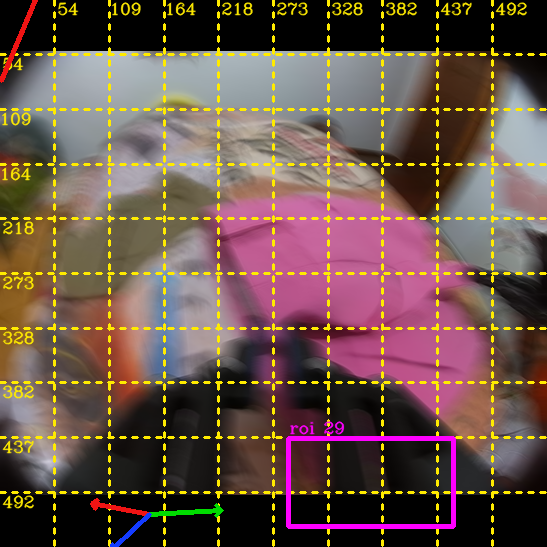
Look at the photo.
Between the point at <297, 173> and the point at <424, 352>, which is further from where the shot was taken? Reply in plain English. Of the point at <424, 352> and the point at <297, 173>, the camera is farther from the point at <297, 173>.
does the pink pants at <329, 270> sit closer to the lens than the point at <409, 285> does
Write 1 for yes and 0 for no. 1
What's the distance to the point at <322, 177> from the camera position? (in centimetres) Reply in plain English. Relative to the camera, the point at <322, 177> sits at a depth of 39.2 cm.
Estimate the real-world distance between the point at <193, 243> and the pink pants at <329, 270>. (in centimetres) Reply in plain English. The point at <193, 243> and the pink pants at <329, 270> are 16.7 cm apart.
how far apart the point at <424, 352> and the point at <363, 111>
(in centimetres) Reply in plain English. The estimated distance from the point at <363, 111> to the point at <424, 352> is 204.7 cm.
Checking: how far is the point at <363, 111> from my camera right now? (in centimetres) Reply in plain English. The estimated depth of the point at <363, 111> from the camera is 135.3 cm.
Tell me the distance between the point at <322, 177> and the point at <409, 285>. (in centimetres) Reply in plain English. The direct distance between the point at <322, 177> and the point at <409, 285> works out to 30.3 cm.
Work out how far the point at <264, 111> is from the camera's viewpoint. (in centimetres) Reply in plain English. The point at <264, 111> is at a depth of 116.0 cm.
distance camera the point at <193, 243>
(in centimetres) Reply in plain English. From the lens, the point at <193, 243> is about 23.5 cm away.
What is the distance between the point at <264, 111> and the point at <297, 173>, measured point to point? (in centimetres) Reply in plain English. The Euclidean distance from the point at <264, 111> to the point at <297, 173> measures 122.6 cm.
